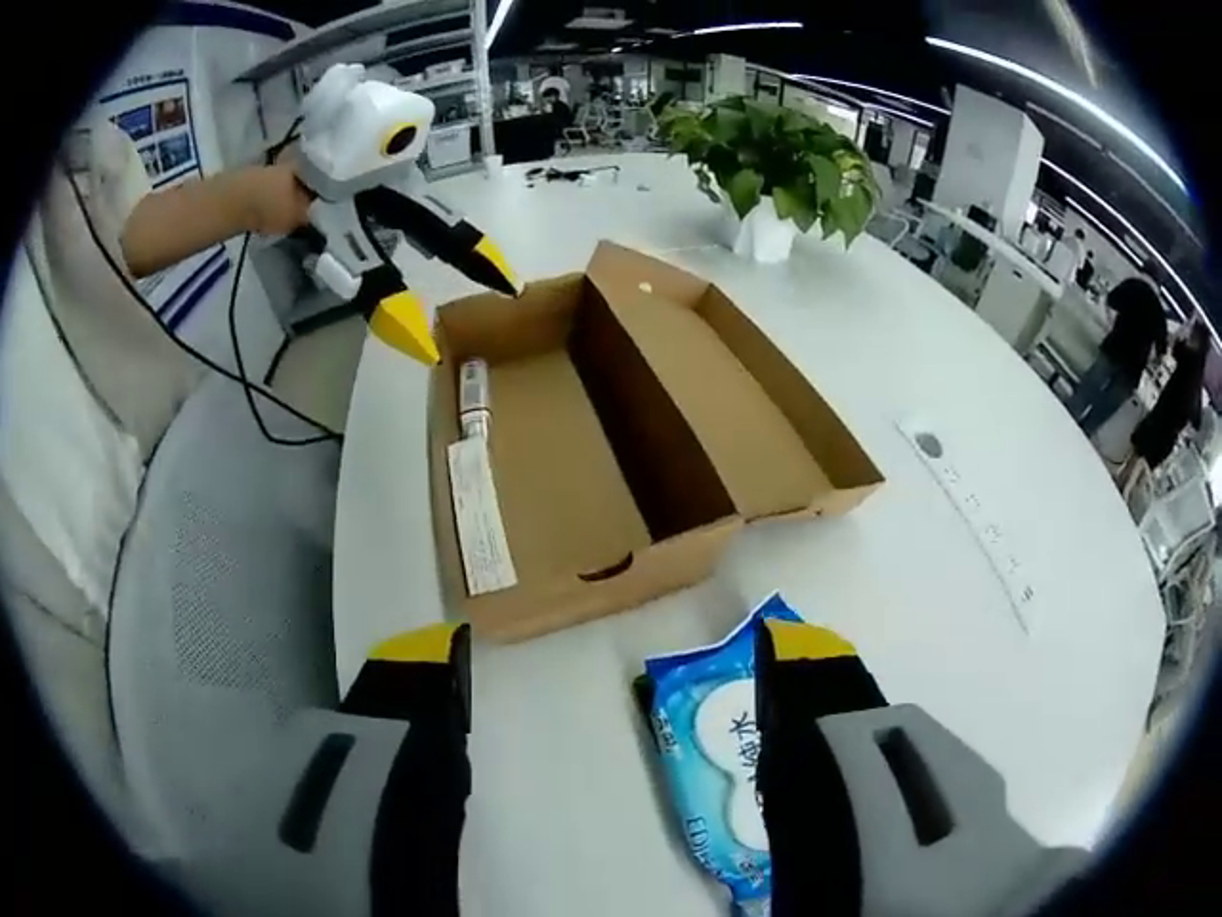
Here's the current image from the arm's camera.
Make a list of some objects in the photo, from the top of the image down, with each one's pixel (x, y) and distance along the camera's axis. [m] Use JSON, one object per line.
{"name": "office chair", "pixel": [585, 123], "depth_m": 4.359}
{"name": "green potted plant", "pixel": [781, 170], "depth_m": 0.446}
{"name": "office chair", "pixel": [890, 224], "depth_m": 1.929}
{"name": "brown cardboard box", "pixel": [640, 419], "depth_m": 0.306}

